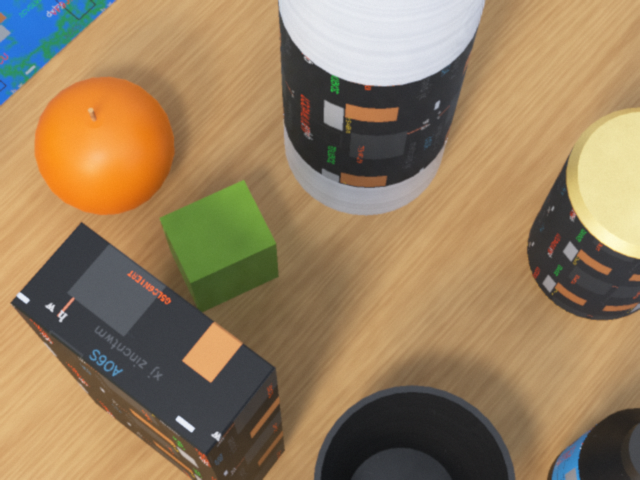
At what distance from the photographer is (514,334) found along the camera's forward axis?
61.7 centimetres

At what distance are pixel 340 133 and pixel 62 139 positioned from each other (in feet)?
0.466

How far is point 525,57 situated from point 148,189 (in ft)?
0.752

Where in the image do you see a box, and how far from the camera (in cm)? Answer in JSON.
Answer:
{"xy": [155, 361], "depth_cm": 41.9}

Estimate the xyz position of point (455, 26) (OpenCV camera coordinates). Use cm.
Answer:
(5.3, -8.4, 46.3)

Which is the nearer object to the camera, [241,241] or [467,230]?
[241,241]

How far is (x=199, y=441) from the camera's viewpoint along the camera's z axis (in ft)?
1.346

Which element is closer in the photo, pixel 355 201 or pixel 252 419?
pixel 252 419

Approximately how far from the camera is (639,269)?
1.748 feet

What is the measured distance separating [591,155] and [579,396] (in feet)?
0.462

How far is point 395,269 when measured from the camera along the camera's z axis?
628 mm

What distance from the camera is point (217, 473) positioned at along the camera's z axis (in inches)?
17.89

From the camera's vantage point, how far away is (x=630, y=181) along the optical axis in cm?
52.7

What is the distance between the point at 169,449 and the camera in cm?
51.2

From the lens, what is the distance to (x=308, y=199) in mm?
640

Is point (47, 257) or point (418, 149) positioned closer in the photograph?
point (418, 149)

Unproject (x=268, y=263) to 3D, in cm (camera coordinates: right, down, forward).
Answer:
(-2.6, 1.2, 59.7)

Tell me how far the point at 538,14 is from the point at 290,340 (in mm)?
239
